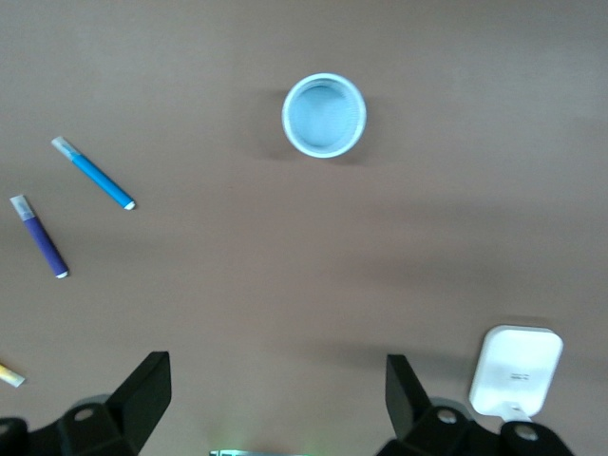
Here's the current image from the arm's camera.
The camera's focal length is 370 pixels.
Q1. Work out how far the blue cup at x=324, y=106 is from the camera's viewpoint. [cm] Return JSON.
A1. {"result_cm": 48.8}

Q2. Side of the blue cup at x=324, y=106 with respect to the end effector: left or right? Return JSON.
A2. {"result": "right"}

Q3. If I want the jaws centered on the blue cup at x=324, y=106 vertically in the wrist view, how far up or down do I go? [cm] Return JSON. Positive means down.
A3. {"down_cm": -18.4}

